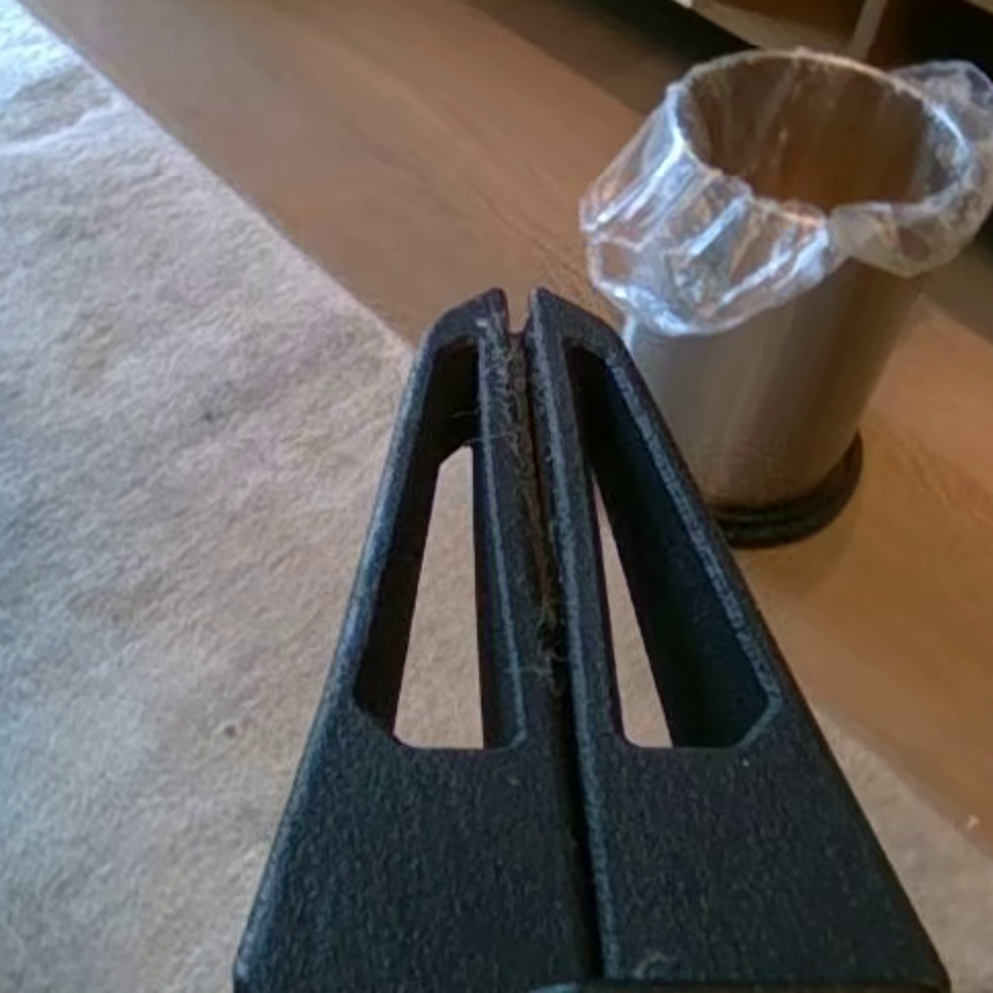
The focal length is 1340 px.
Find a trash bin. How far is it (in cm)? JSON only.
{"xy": [752, 299], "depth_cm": 77.8}
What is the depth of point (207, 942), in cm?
79.9
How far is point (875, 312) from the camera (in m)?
0.877
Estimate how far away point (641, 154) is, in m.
0.886
